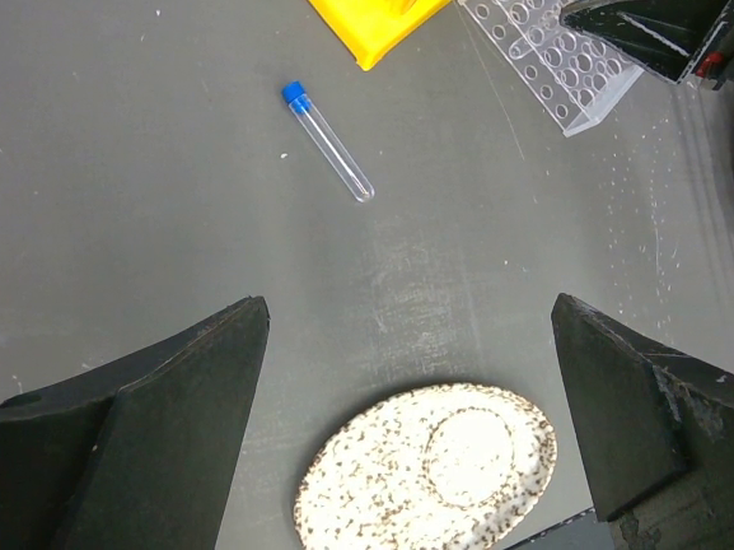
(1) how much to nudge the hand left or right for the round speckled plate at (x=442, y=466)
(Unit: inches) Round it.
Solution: 1 inch right
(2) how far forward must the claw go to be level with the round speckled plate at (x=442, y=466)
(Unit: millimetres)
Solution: 15 millimetres
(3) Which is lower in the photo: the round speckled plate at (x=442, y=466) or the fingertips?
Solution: the round speckled plate at (x=442, y=466)
